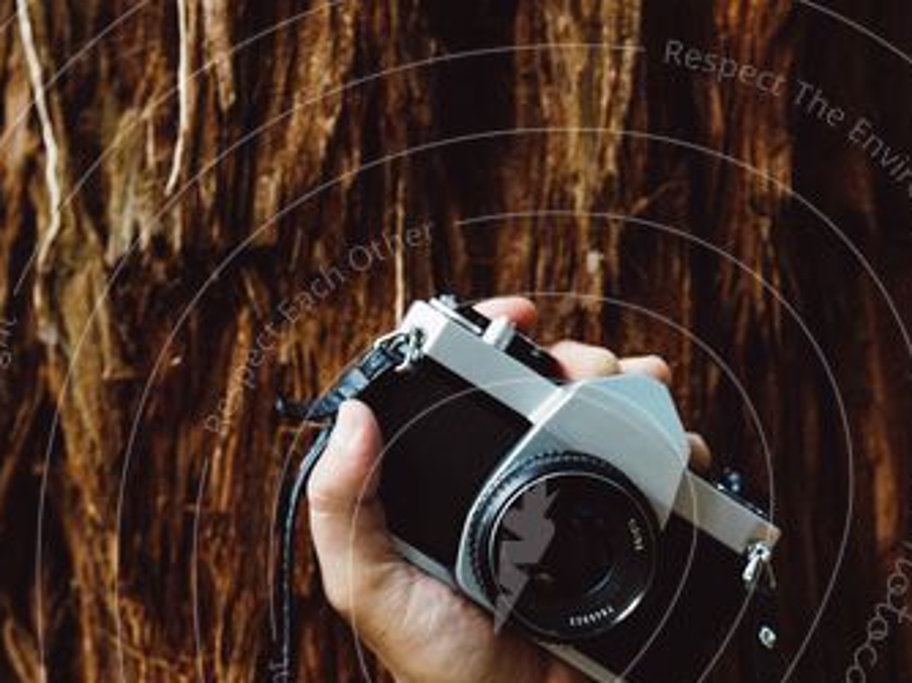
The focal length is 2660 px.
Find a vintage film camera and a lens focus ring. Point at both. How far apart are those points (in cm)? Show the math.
Vintage film camera: at (561, 504), depth ≈ 75.9 cm
Lens focus ring: at (561, 547), depth ≈ 76.5 cm
Offset in the image plane ≈ 1.2 cm
Depth offset = 76.5 − 75.9 = 0.6 cm
Total distance = √(offset in the image plane² + depth offset²) = √(1.2² + 0.6²) = 1.3 cm
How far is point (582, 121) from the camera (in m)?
0.814
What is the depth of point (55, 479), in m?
0.831
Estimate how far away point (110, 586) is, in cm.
83.1
